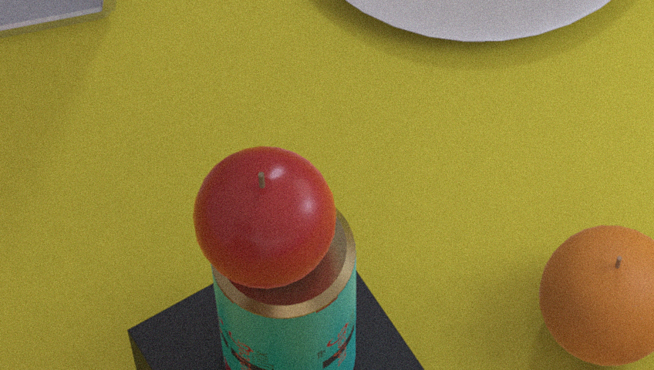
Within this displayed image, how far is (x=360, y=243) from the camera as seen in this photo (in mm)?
1158

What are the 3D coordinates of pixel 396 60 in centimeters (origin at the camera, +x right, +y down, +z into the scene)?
(4.1, -7.4, 121.6)

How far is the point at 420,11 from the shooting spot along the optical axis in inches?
47.91

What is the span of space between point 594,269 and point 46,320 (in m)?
0.30

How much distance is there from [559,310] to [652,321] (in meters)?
0.05

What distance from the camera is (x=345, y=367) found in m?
1.00

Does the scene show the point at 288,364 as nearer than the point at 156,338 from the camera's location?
Yes

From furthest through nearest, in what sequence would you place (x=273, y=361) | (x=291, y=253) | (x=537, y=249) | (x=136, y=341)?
(x=537, y=249) > (x=136, y=341) > (x=273, y=361) > (x=291, y=253)

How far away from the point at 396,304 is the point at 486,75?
6.26 inches

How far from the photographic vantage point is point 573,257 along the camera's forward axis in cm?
108.2

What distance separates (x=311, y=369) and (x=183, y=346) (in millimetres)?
93

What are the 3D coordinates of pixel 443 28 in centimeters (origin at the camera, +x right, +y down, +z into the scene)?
(6.8, -9.2, 120.9)

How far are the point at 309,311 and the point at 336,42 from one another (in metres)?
0.34

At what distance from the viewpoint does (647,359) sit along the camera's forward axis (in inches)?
44.19

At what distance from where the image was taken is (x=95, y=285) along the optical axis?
1.15m

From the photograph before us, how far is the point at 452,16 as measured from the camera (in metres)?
1.22

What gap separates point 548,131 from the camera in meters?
1.19

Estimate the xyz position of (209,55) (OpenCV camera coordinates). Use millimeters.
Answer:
(-70, -77, 1219)

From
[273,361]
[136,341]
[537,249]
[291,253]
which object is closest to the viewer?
[291,253]

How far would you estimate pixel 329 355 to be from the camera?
97.0 cm

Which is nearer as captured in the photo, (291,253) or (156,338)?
(291,253)

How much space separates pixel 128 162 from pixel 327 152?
0.12 metres
